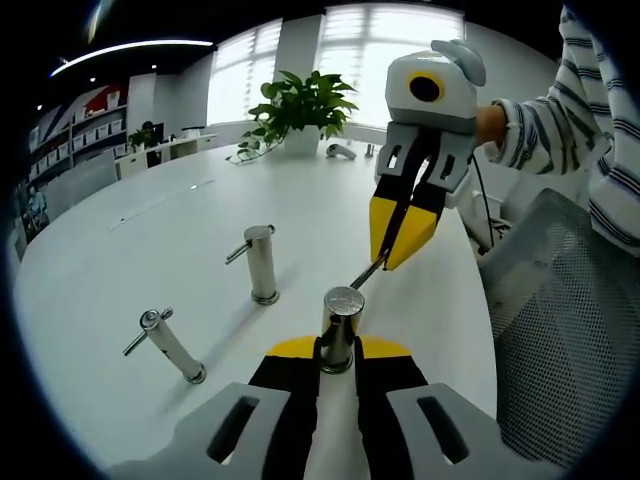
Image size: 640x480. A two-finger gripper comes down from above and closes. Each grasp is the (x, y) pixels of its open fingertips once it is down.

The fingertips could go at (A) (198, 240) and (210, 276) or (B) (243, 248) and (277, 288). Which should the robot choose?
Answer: B

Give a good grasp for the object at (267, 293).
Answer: [[215, 294], [291, 260]]

